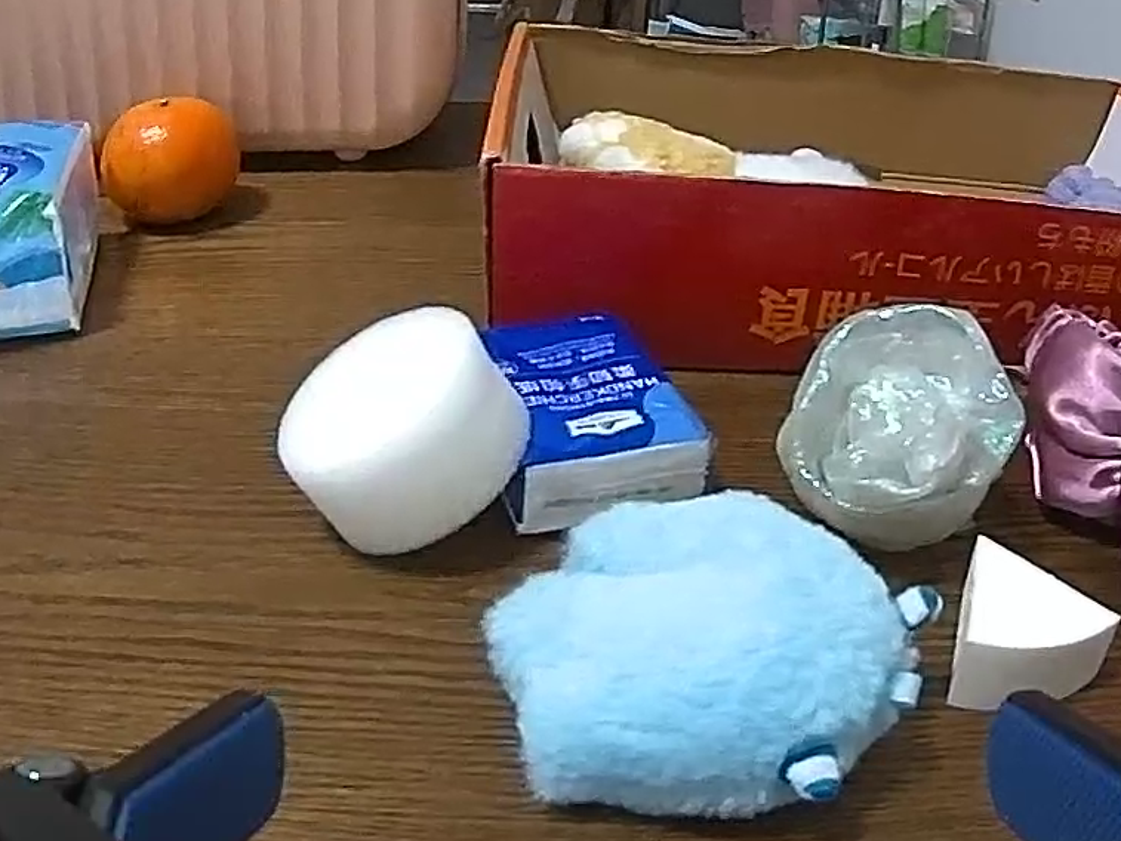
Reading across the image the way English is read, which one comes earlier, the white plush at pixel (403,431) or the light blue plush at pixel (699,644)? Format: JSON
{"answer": "the white plush"}
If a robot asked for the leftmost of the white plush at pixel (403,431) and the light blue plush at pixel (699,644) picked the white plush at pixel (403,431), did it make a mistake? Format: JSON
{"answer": "no"}
